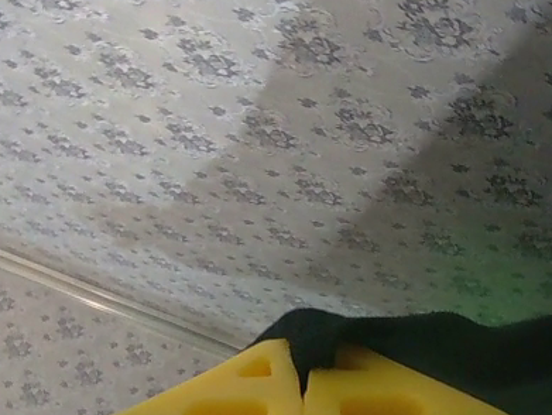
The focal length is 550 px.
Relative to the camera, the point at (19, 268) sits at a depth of 39.6 in.
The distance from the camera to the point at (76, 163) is 24.7 in.
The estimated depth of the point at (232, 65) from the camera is 16.0 in.
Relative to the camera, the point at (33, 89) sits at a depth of 20.6 in.
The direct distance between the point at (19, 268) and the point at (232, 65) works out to 30.1 in.
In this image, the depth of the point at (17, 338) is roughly 38.3 in.
